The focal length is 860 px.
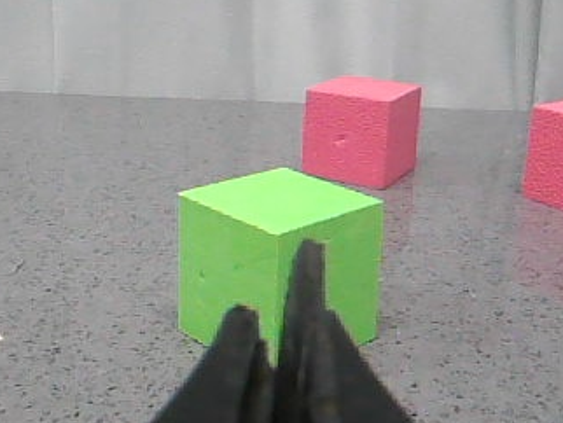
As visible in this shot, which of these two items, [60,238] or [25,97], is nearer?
[60,238]

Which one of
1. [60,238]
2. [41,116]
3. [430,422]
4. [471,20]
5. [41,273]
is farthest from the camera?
[471,20]

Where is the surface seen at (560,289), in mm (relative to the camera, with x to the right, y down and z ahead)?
(135, 38, 418)

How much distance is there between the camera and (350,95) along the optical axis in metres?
0.549

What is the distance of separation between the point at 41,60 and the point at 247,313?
713mm

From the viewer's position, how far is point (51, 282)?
16.02 inches

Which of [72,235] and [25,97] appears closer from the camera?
[72,235]

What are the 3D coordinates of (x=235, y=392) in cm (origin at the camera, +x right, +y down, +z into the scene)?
(-0.5, 2.0, 9.6)

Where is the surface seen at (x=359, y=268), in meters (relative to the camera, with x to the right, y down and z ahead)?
(0.031, 0.023, 0.343)

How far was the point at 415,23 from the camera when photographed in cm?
76.6

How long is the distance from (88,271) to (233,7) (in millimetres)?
410

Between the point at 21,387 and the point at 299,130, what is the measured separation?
0.413m

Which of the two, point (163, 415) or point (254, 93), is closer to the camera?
point (163, 415)

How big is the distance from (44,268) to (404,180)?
0.838 ft

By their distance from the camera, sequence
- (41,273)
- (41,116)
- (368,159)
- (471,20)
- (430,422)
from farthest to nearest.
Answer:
(471,20), (41,116), (368,159), (41,273), (430,422)

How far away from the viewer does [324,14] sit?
0.770 meters

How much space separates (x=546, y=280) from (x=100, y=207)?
254 mm

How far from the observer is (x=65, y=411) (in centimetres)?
30.8

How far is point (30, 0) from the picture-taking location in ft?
2.510

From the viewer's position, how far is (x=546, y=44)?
29.98 inches

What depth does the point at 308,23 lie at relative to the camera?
2.535 feet

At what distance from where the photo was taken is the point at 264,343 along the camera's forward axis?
11.8 centimetres

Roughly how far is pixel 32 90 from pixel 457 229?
46.6cm
